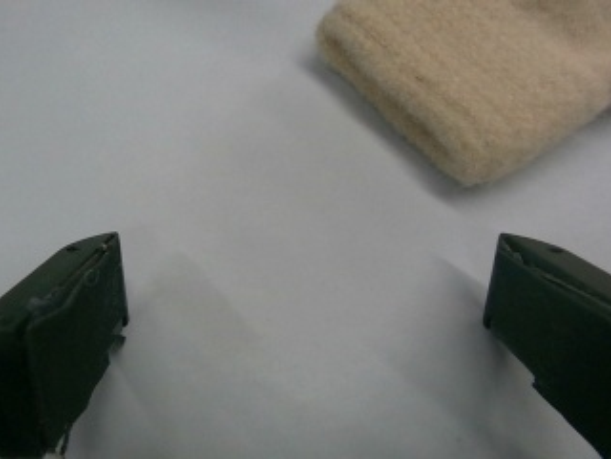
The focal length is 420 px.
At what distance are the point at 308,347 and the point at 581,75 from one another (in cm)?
10.3

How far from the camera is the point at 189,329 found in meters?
0.099

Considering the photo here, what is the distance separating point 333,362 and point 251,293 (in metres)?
0.026

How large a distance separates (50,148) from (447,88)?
11.6cm

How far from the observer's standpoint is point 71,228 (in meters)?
0.108

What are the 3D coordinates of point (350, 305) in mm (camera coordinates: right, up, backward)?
(11, -19, -105)

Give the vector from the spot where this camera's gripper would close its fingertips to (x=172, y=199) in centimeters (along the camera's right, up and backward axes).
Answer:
(-3.7, 1.5, -0.2)

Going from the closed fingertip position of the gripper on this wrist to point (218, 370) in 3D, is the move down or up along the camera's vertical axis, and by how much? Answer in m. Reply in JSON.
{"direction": "down", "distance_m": 0.026}

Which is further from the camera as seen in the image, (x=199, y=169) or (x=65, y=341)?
(x=199, y=169)

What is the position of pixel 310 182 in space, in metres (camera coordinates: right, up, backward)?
(0.001, 0.014, -0.121)

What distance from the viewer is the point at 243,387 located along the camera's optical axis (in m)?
0.094

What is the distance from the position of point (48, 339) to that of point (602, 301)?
0.083 metres

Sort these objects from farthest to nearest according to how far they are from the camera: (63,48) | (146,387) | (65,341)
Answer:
(63,48) > (146,387) > (65,341)

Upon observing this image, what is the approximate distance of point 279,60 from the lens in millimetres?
143

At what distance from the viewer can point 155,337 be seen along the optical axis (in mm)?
98

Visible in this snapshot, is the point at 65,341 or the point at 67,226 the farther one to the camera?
the point at 67,226

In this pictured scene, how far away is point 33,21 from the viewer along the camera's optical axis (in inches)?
5.69

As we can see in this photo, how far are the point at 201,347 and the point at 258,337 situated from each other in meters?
0.014

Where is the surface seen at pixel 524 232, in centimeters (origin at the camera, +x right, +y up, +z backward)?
(6.0, -0.1, -11.9)

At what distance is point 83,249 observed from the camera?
75 millimetres

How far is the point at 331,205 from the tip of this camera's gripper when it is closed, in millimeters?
16

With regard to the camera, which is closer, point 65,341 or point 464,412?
point 65,341

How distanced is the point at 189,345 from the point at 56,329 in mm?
42

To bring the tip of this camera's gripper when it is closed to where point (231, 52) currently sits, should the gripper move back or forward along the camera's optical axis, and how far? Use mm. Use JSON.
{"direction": "forward", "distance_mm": 30}

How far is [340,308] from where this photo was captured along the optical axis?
0.344ft

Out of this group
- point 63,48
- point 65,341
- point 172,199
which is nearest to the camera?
point 65,341

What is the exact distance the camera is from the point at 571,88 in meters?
0.117
